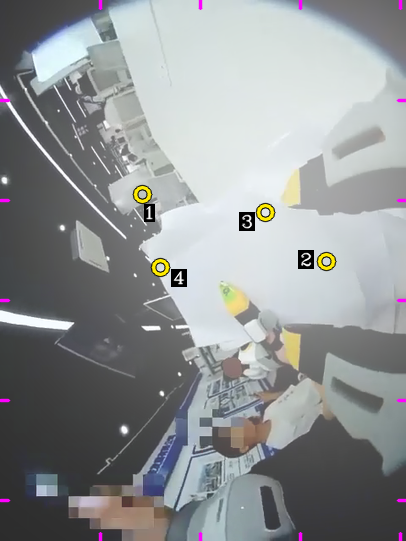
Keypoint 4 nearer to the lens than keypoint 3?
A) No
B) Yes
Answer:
A
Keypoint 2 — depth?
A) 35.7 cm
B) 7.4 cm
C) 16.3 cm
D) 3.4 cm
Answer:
C
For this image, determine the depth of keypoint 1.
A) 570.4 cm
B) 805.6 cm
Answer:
A
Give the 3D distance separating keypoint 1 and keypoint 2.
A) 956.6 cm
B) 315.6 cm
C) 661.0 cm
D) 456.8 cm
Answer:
C
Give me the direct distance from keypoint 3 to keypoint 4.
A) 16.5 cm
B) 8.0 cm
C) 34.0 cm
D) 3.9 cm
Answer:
A
